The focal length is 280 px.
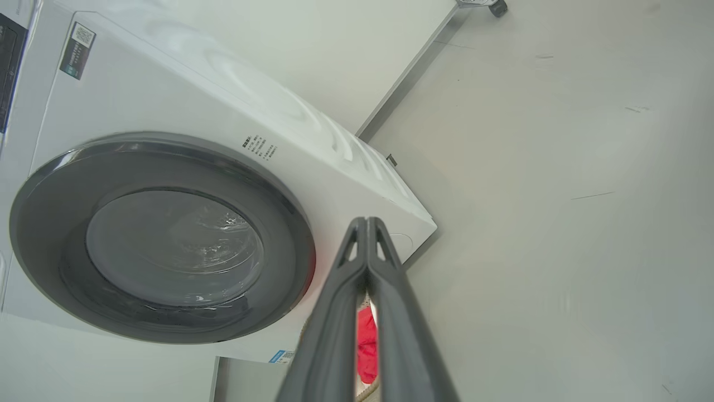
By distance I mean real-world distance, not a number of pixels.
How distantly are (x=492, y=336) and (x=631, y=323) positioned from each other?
0.183 m

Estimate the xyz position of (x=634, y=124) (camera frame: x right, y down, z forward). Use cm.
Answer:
(44.2, -12.0, 41.3)

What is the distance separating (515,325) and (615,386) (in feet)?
0.438

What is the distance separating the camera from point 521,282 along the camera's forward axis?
44.4 cm

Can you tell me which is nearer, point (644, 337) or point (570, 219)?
point (644, 337)

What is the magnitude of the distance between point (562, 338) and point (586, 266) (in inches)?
4.20

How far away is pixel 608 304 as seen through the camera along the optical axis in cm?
34.4

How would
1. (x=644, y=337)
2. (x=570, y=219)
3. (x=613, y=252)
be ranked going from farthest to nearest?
1. (x=570, y=219)
2. (x=613, y=252)
3. (x=644, y=337)

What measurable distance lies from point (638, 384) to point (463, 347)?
231 millimetres

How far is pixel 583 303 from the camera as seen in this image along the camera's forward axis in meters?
0.365

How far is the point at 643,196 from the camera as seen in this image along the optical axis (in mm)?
363

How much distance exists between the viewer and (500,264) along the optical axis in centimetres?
48.5

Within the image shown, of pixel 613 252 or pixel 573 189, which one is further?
pixel 573 189

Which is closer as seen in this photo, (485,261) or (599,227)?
(599,227)

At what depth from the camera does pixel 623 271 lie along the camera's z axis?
346 millimetres

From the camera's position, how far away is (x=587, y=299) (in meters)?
0.365

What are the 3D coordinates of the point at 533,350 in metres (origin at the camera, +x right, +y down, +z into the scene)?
(0.258, 0.216, 0.387)

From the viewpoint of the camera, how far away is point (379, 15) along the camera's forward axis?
846 mm

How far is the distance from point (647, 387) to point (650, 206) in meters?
0.225

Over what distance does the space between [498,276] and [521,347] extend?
115 millimetres

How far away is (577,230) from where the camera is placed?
41.3cm

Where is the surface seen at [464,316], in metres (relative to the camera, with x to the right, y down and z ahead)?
(0.198, 0.209, 0.494)

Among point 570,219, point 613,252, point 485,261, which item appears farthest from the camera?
point 485,261
